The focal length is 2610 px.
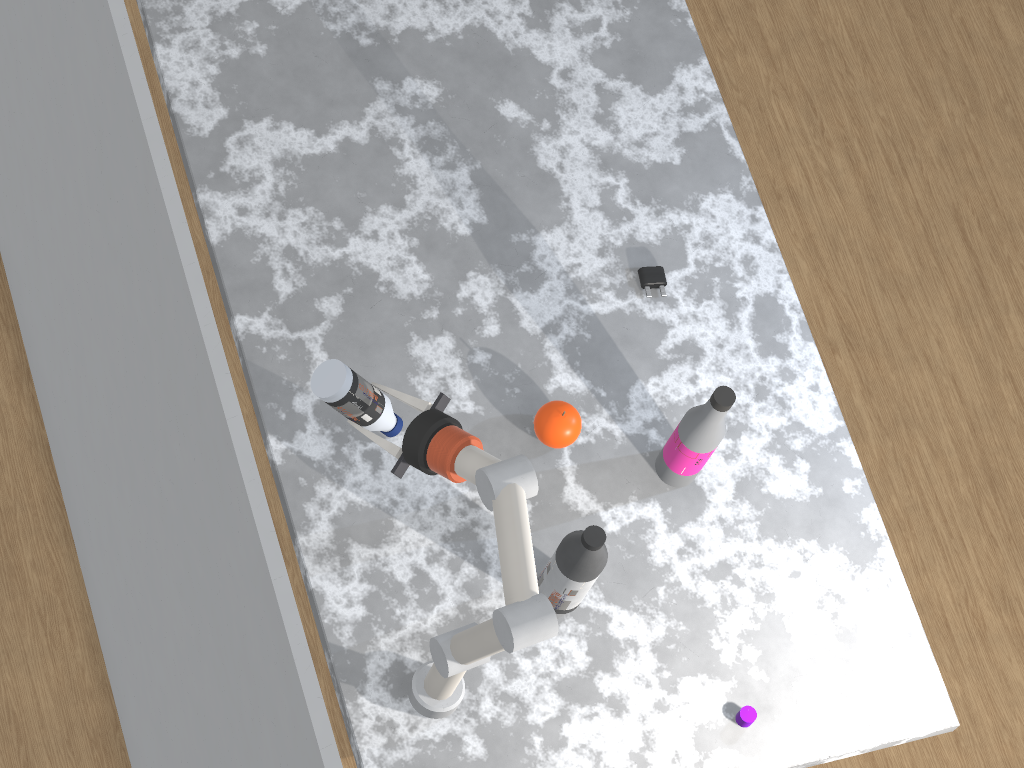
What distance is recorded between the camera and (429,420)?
3176mm

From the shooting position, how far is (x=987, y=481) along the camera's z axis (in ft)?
15.495

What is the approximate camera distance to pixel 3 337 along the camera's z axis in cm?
441.6

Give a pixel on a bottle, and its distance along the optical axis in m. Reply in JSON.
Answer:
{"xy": [574, 568], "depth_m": 3.337}

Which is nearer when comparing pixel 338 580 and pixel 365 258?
pixel 338 580

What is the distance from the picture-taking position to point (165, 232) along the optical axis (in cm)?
317.9

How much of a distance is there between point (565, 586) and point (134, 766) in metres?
1.047

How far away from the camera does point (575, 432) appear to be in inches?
138.97

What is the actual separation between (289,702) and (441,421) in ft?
1.325

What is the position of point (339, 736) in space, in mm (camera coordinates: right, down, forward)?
(-280, 573, 4241)

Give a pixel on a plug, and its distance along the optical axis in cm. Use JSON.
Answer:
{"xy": [652, 279], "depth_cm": 369.9}

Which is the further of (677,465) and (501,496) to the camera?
(677,465)

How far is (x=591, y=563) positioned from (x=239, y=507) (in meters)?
0.507

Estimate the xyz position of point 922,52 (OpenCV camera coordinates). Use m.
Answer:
(0.805, -0.650, 5.115)

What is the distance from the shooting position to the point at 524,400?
11.773ft

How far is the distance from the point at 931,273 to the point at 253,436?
52.80 inches

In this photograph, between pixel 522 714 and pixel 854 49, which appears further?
pixel 854 49

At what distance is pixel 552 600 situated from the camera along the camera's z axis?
3.429 m

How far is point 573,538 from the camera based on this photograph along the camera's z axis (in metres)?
3.338
